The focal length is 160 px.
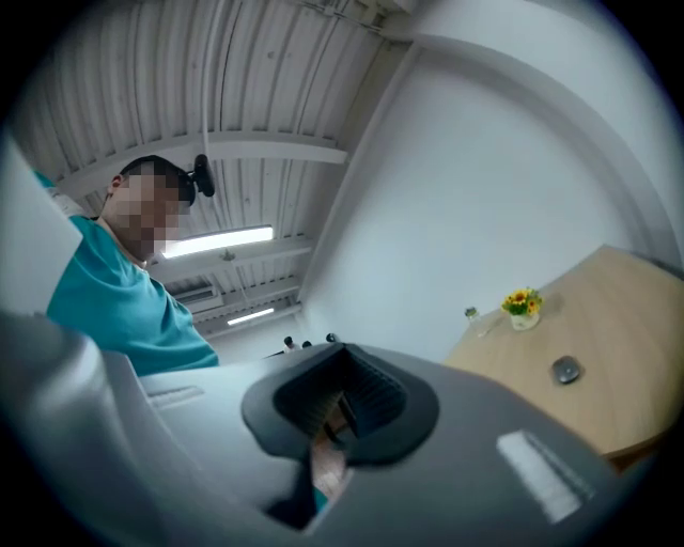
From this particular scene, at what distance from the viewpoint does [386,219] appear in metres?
1.519

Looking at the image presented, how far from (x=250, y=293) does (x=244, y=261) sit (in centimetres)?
169.9

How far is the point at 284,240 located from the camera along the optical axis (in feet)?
8.831

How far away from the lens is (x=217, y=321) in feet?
11.862

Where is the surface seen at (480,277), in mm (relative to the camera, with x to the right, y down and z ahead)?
(943, 60, 920)

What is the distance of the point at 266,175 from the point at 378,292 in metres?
1.904

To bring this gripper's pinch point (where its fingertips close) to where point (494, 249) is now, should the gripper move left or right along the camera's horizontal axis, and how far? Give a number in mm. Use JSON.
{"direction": "right", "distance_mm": 965}

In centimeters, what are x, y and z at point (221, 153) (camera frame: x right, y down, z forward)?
(-102.0, -96.4, 98.0)

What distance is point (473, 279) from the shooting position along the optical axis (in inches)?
37.78

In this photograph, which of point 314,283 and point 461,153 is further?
point 314,283

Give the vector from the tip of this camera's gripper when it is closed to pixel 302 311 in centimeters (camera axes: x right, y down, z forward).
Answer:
(-124.8, 126.2, 465.7)

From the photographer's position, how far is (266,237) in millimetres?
1648

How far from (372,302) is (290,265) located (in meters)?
2.434

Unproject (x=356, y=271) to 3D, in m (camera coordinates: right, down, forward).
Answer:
(0.165, 0.044, 2.127)

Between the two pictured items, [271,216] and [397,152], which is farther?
[271,216]

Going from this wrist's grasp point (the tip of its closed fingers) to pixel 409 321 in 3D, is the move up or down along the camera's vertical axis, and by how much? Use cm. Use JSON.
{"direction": "down", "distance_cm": 49.2}

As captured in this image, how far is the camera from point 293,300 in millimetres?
4780

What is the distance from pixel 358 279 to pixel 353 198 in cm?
103.2

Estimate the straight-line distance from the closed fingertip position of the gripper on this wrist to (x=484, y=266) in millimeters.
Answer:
1229

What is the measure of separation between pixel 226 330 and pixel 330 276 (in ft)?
11.236

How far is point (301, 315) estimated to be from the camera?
4.776 meters

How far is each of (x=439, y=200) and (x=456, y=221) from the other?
8.04 inches

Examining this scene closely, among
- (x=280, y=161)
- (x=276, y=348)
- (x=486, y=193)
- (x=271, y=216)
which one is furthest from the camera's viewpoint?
(x=276, y=348)

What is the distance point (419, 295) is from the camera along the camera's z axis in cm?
139.9

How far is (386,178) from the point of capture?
1.386 metres

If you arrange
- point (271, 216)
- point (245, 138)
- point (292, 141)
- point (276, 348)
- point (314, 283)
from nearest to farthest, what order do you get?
1. point (245, 138)
2. point (292, 141)
3. point (271, 216)
4. point (314, 283)
5. point (276, 348)

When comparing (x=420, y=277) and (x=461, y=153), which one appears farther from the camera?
(x=420, y=277)
